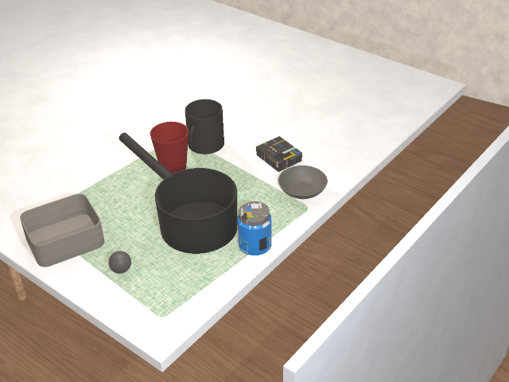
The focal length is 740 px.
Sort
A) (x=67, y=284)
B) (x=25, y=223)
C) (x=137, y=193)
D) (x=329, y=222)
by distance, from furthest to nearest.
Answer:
(x=329, y=222) > (x=137, y=193) > (x=25, y=223) > (x=67, y=284)

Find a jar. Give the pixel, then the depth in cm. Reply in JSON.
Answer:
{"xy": [254, 228], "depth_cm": 145.7}

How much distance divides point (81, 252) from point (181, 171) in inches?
10.58

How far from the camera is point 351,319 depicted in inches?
43.79

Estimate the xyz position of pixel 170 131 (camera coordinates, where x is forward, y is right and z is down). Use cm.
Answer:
(173.3, -19.7, -13.9)

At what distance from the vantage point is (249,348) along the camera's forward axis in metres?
2.51

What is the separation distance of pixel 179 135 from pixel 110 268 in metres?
0.39

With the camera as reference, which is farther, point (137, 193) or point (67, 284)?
point (137, 193)

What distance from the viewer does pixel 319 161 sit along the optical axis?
1755 mm

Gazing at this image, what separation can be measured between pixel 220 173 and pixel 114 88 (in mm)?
613

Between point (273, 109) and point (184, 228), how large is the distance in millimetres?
580

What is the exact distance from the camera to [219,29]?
2305mm

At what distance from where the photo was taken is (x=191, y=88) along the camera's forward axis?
6.664ft

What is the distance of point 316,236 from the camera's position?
2944 mm

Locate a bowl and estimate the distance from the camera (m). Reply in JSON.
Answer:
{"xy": [302, 181], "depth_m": 1.690}

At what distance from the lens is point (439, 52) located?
3.68 m

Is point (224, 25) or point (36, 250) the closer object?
point (36, 250)

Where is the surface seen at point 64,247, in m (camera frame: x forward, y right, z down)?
(1.491, -0.385, 0.115)

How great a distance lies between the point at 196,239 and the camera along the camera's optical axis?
4.897 ft
